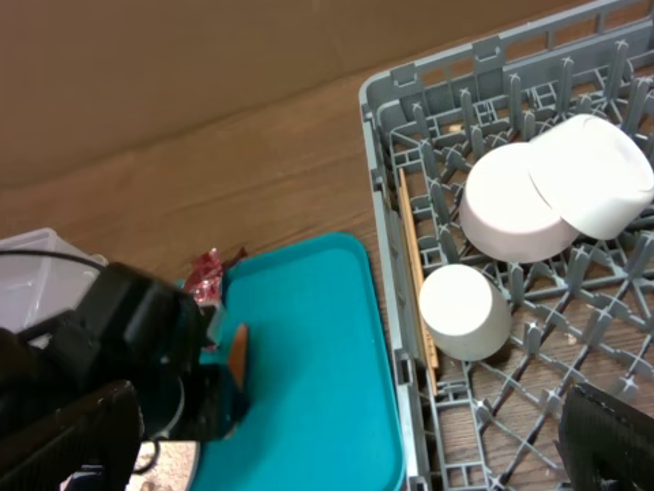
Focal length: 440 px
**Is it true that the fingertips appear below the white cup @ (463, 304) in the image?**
Yes.

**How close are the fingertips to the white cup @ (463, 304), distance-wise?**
About 0.259m.

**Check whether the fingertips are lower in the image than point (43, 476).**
No.

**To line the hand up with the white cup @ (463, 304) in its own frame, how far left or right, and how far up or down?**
Right by 0.086m, then down by 0.112m.

